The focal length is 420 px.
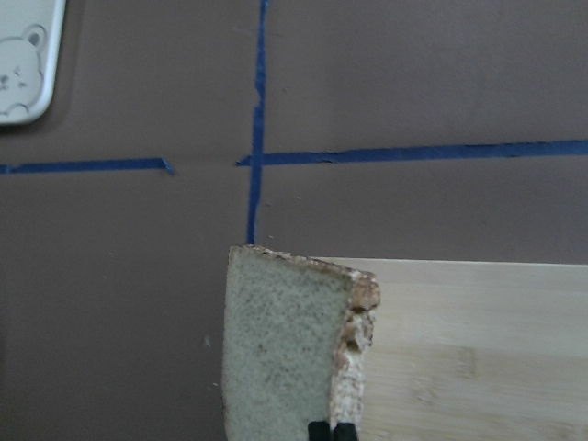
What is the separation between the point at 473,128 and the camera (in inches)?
12.79

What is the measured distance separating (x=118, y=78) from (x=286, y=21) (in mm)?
185

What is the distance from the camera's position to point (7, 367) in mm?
425

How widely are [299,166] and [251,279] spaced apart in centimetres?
18.2

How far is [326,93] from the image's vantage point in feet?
1.209

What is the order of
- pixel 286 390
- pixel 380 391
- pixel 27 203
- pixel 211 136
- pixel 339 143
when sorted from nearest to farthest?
pixel 286 390, pixel 380 391, pixel 339 143, pixel 211 136, pixel 27 203

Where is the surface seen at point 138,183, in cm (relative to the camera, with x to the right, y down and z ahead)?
(-15.0, -3.4, 40.6)

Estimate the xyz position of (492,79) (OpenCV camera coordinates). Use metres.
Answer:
(0.152, -0.107, 0.326)

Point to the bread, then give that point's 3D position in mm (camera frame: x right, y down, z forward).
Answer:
[284,349], at (-5, 56, 183)

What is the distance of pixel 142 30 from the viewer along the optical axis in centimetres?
44.2

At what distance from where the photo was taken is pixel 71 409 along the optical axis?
0.389m

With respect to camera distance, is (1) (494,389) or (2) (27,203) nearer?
(1) (494,389)

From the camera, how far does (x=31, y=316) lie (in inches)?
16.67

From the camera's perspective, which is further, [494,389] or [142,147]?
[142,147]

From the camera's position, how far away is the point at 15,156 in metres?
0.476

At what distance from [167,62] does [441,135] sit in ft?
0.893

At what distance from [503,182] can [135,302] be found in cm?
32.3

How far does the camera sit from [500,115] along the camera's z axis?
1.050ft
